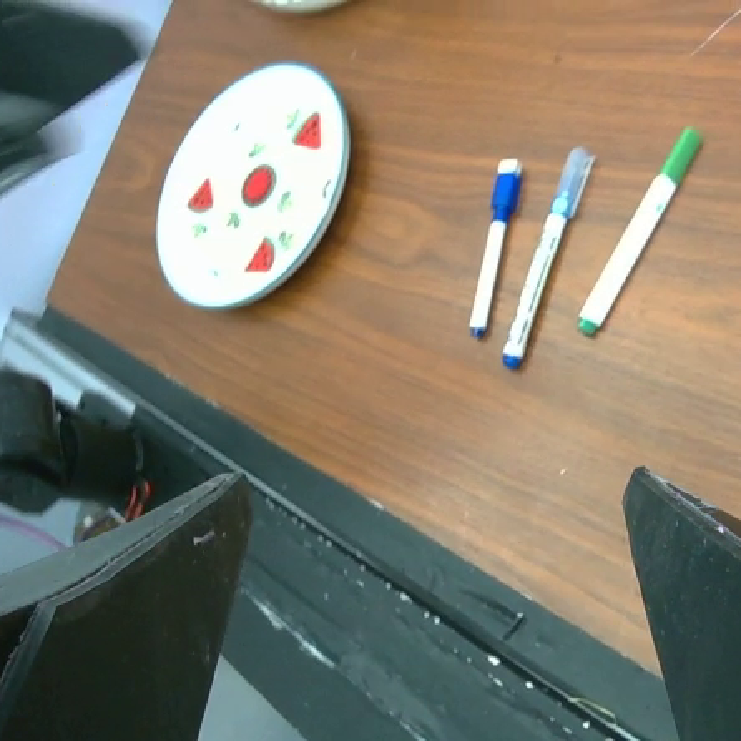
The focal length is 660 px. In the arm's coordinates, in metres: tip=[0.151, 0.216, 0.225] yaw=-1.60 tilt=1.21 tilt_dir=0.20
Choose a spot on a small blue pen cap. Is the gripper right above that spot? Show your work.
Small blue pen cap: pixel (510, 173)
Spot straight below the gripper: (655, 545)
Gap right in the image ≈ -0.063 m
Gap up in the image ≈ 0.224 m
Image right, in the arm's axes = (cos(yaw), sin(yaw)) = (cos(-1.60), sin(-1.60)) = (-0.029, -1.000)
Image up, in the arm's axes = (-sin(yaw), cos(yaw)) = (1.000, -0.029)
Move = gap right × image right + gap up × image up = -0.063 × (-0.029, -1.000) + 0.224 × (1.000, -0.029) = (0.226, 0.057) m
Target = tip + move = (0.151, 0.216) + (0.226, 0.057) = (0.377, 0.273) m
Length of the move = √(0.226² + 0.057²) = 0.233 m
Lined up (within 0.02 m)? 0.233 ≥ 0.02, so no
